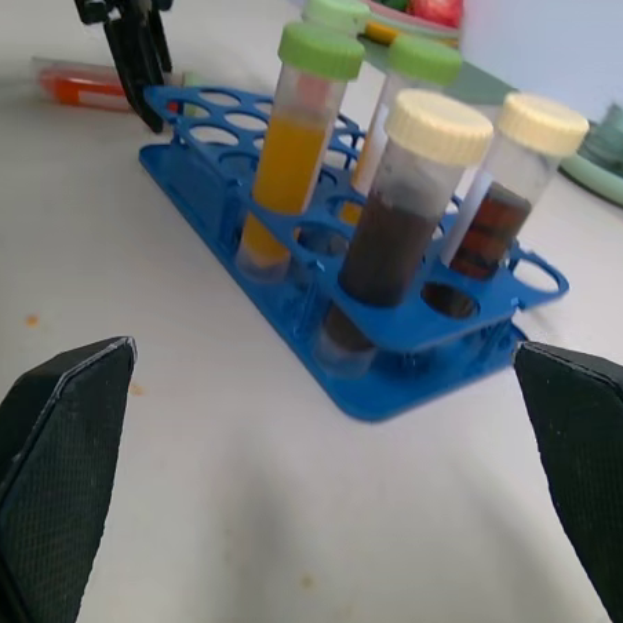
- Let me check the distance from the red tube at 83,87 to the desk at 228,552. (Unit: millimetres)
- About 339 millimetres.
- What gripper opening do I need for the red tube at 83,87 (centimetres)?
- About 3.0 centimetres.
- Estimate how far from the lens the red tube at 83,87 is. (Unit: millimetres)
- About 380 millimetres.
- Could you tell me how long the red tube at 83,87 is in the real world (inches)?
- About 2.3 inches.
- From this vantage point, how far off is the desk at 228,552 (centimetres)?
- About 17.3 centimetres.
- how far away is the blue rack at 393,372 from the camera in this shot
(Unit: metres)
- About 0.252 metres.
